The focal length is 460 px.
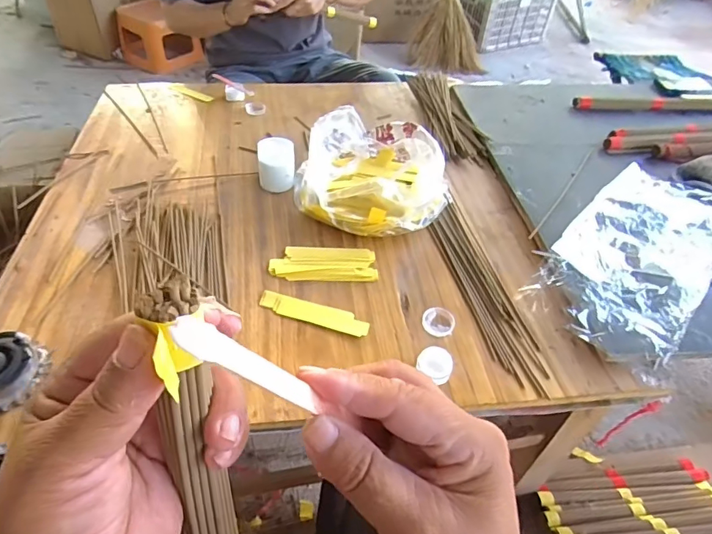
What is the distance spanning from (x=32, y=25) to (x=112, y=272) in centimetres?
220.2

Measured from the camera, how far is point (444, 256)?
2.103 feet

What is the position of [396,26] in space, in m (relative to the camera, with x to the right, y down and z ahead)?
(0.187, -1.112, 2.156)

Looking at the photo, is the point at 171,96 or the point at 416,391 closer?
the point at 416,391

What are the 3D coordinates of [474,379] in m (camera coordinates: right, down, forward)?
(0.129, 0.123, 0.513)

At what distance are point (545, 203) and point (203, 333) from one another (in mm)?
672

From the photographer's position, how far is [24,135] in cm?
146.3

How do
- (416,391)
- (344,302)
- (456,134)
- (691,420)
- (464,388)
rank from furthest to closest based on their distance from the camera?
(691,420)
(456,134)
(344,302)
(464,388)
(416,391)

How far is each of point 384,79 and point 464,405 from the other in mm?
857

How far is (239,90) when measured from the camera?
2.956 ft

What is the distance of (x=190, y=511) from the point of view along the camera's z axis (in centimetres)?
18.9

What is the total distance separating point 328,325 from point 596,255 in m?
0.360

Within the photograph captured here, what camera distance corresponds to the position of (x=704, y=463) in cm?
89.2

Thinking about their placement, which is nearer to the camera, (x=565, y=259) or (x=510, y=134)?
(x=565, y=259)

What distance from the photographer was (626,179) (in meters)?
0.755

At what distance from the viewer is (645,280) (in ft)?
1.945

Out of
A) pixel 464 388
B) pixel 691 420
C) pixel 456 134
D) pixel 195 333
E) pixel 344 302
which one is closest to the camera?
pixel 195 333

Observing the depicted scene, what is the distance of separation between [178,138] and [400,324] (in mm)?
525

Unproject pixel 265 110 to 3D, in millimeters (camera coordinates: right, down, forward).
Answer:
(-175, -302, 888)

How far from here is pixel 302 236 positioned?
0.652 m

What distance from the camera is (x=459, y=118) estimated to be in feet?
2.935

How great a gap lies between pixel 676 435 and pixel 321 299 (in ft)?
2.671

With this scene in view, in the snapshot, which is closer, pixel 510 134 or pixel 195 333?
pixel 195 333
